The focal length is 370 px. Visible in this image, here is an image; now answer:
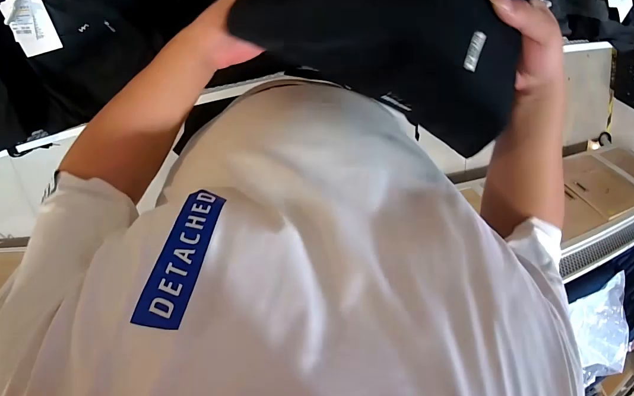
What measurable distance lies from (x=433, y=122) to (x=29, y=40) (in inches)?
24.33

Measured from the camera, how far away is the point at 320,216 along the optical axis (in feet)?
0.940

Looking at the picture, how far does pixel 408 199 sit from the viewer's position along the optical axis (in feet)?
1.036

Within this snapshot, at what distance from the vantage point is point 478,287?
0.253 meters

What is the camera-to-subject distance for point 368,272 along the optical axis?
0.843ft

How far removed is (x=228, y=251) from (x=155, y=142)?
8.13 inches

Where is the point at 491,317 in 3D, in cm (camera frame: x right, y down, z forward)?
(13.0, 8.9, 23.6)

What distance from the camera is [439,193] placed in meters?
0.325

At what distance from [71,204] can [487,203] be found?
1.509 feet

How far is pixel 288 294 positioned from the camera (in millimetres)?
226

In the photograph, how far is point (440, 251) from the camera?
277 millimetres

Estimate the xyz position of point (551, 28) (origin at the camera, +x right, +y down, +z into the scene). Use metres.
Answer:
(0.208, -0.130, 0.240)

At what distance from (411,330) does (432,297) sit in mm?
32

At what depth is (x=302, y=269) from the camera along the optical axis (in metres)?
0.247

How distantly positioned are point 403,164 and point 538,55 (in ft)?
0.543

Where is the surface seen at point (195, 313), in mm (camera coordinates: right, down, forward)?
(-67, 68, 196)

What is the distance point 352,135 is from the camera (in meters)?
0.347
